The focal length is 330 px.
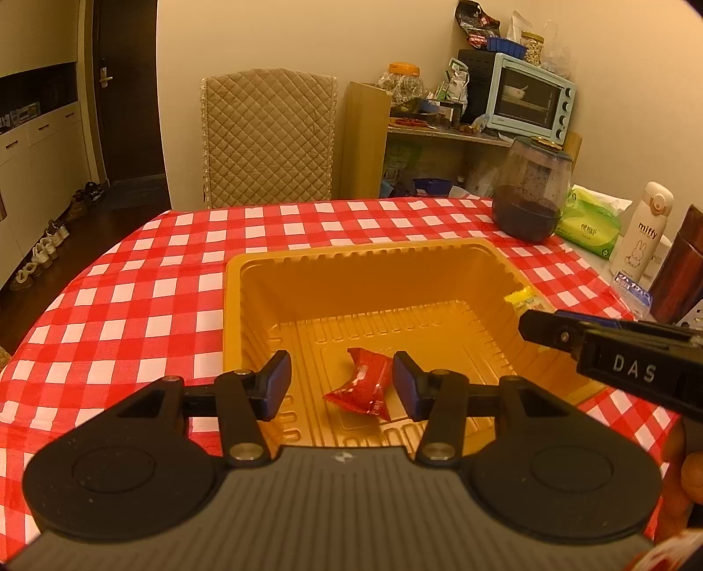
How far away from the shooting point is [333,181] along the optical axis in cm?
131.2

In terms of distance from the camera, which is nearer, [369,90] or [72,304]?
[72,304]

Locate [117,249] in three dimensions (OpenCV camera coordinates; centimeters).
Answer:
(-32.2, -4.0, 38.8)

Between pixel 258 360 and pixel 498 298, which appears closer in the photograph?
pixel 258 360

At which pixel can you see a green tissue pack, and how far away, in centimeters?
[591,222], 48.8 centimeters

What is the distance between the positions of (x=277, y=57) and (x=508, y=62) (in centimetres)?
83.4

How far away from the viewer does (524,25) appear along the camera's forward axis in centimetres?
94.8

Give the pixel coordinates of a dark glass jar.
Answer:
(530,193)

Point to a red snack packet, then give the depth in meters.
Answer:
[363, 382], 0.230 meters

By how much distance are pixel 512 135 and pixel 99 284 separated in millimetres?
1316

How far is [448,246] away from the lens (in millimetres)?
328

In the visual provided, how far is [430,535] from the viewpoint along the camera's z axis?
1.49 inches

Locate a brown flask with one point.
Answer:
[679, 268]

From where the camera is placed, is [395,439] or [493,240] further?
[493,240]

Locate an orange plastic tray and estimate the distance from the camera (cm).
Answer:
[352, 255], 30.4 cm

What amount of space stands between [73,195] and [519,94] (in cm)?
302.7

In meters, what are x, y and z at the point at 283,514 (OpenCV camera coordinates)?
(-0.010, 0.039, 0.043)

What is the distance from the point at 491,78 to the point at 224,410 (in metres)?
1.248

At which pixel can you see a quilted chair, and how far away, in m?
(268, 136), 0.963 m

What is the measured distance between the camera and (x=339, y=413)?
239mm

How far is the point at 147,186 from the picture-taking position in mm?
2413

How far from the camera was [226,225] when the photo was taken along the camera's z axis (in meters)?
0.452

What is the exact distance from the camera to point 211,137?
0.895m
